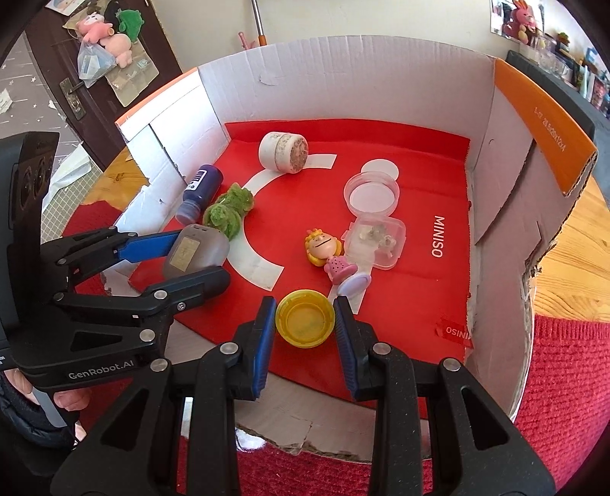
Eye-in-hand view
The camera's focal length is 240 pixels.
The range from the camera to pixel (x=325, y=414) is 82 mm.
Measured point to point, pixel (x=383, y=326) and pixel (x=315, y=116) are 188 mm apart.
As far as I can tell, pixel (x=383, y=326) is 117 mm from the camera.
